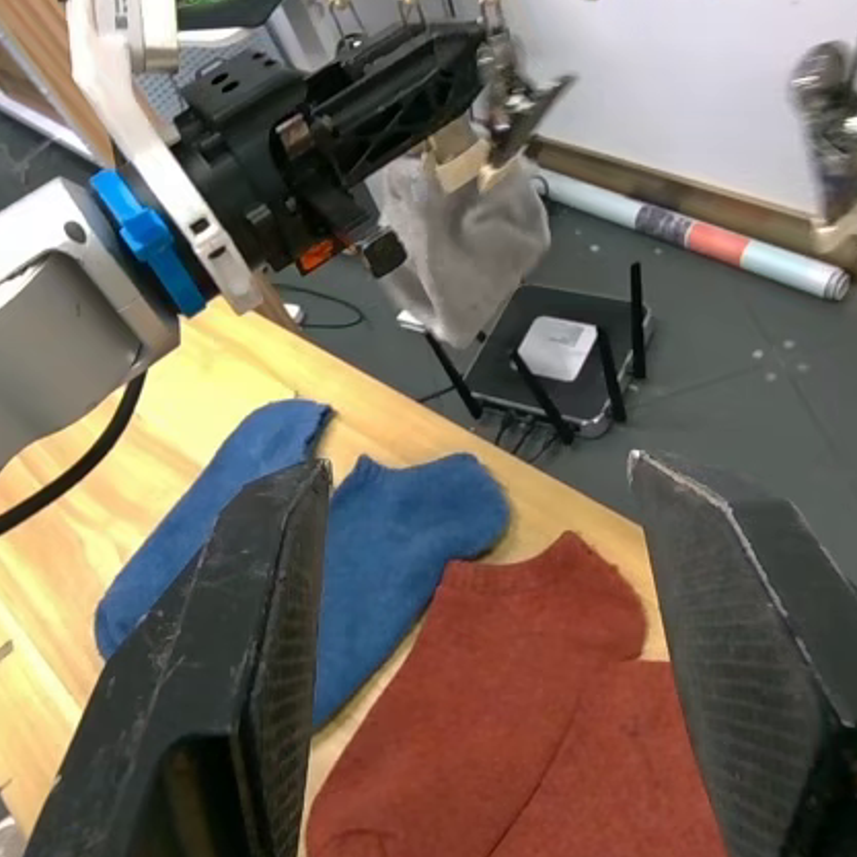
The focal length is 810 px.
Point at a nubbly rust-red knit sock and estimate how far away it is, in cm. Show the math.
Location: (449, 757)
Opposite edges: (397, 675), (540, 780)
Size in the image = sqrt((540 - 397)**2 + (780 - 675)**2) = 177 px
Actual size ~ 7.3 cm
Distance = focal length * actual size / size in the image = 810 * 7.3 / 177 = 33.4 cm
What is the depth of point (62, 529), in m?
0.487
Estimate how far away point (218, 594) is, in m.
0.070
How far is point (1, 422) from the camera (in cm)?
22.1
